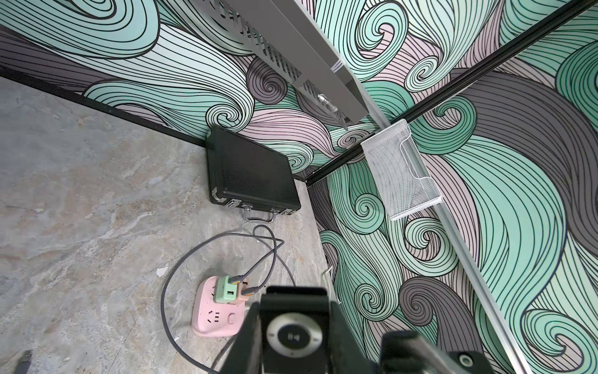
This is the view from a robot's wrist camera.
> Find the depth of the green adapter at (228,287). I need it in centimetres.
approx. 39.1cm
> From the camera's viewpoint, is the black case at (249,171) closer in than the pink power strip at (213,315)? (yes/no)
no
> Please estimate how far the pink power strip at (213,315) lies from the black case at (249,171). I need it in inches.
approx. 13.1in
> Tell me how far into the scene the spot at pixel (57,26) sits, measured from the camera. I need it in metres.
approx. 0.340m
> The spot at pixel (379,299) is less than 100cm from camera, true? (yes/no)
yes
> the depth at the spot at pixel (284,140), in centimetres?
approx. 73.2cm
